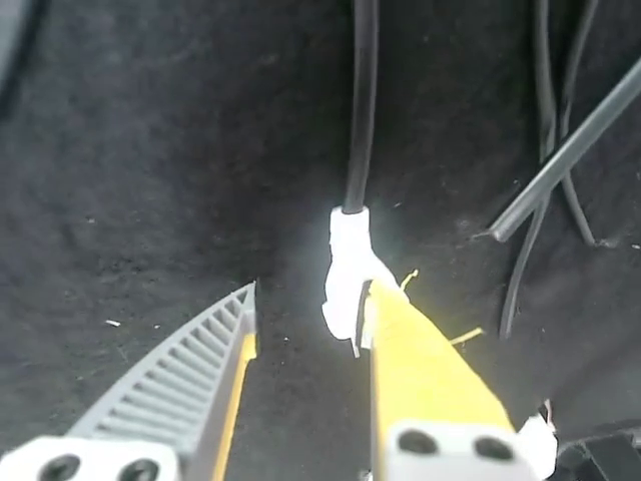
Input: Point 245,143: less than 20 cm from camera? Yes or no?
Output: Yes.
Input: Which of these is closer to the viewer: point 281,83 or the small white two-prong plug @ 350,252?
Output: Point 281,83.
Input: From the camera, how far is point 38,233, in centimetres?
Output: 10.1 cm.
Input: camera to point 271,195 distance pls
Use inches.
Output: 4.2 in.
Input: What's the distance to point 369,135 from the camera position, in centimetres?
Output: 9.9 cm.
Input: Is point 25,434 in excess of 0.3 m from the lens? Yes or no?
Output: No.
